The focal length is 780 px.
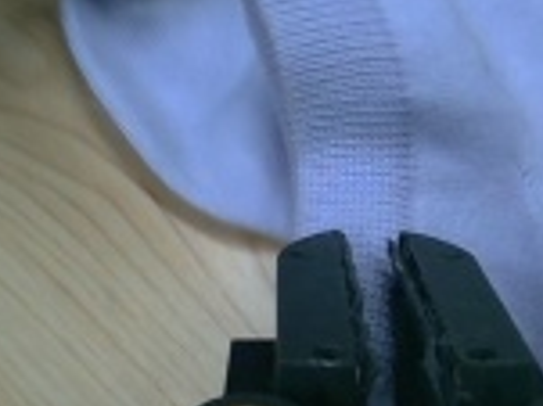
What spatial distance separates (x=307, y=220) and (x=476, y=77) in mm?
28

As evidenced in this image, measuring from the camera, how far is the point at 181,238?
0.434 feet

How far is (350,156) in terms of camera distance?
9.9 centimetres

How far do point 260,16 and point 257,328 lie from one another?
5.1 centimetres

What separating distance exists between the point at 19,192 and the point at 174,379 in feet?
0.151

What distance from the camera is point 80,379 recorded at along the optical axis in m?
0.124

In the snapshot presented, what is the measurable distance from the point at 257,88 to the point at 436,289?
5.4cm

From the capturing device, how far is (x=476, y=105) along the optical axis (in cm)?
9.6

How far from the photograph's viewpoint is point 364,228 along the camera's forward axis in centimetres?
9.9

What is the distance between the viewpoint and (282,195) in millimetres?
115

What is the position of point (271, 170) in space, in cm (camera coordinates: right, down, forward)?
(0.0, -0.5, 11.6)

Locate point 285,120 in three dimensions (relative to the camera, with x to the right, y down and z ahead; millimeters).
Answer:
(2, -10, 100)

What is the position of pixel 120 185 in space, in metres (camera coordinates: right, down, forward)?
(-0.026, -0.003, 0.139)

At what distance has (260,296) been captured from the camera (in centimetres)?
12.6

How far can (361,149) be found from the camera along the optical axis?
0.323ft

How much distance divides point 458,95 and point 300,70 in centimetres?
2.0

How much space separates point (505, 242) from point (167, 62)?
0.230ft

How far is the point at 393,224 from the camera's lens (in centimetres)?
9.9
